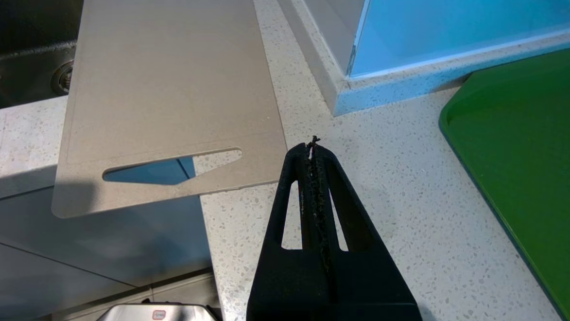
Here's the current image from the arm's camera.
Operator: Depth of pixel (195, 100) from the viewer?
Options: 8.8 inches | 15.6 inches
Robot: 15.6 inches
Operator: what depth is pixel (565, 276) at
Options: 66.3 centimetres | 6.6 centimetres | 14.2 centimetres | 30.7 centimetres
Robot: 30.7 centimetres
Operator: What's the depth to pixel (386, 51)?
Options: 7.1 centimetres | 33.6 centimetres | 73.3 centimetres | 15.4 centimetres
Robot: 33.6 centimetres
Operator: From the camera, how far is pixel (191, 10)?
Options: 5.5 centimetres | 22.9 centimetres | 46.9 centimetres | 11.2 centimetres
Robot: 46.9 centimetres
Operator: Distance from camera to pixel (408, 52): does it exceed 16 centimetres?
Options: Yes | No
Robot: Yes
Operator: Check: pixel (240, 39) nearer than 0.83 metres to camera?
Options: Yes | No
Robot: Yes
